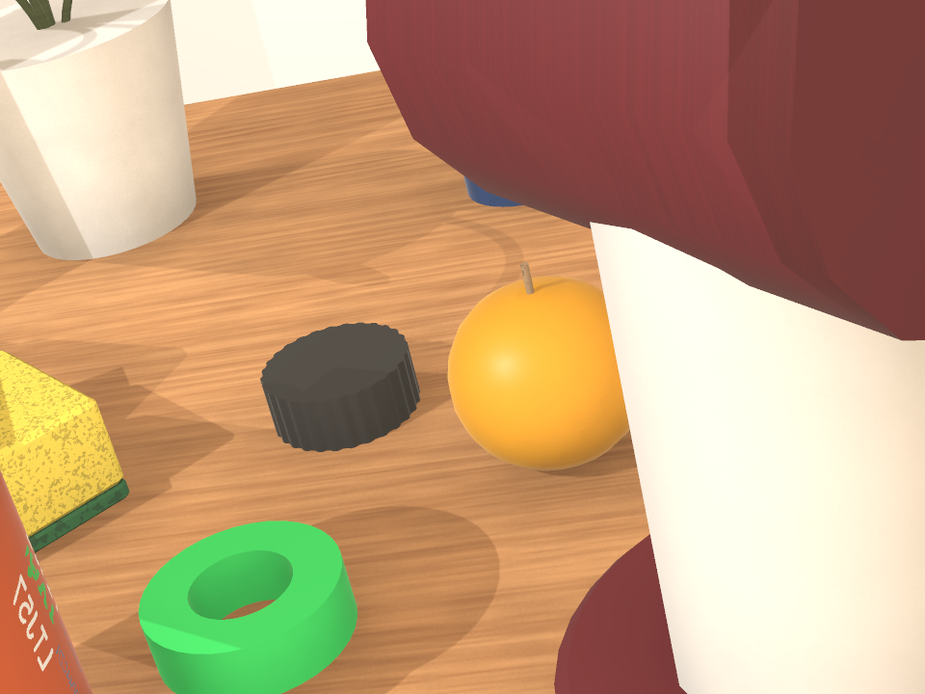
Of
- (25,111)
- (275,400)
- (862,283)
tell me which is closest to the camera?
(862,283)

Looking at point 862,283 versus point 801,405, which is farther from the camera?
point 801,405

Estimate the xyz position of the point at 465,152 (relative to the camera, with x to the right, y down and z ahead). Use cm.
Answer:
(0.1, -3.9, 34.2)

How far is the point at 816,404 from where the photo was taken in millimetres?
322

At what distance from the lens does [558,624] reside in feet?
1.58

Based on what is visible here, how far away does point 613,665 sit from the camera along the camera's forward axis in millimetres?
408

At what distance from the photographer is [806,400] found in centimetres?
32.2

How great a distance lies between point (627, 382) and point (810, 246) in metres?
0.09

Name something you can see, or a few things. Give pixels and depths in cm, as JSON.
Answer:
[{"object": "cap", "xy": [341, 387], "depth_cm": 58.3}]

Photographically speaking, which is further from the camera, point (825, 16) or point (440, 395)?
point (440, 395)

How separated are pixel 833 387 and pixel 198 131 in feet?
2.05

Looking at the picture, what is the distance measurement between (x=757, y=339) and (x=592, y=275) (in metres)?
0.34

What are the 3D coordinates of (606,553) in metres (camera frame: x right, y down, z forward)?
(0.043, 0.062, 0.505)

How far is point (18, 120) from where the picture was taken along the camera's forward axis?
2.401 ft

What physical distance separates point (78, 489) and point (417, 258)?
0.628 feet

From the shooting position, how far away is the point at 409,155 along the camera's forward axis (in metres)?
0.80

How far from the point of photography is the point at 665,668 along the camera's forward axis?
0.40 metres

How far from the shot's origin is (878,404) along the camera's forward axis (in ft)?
1.06
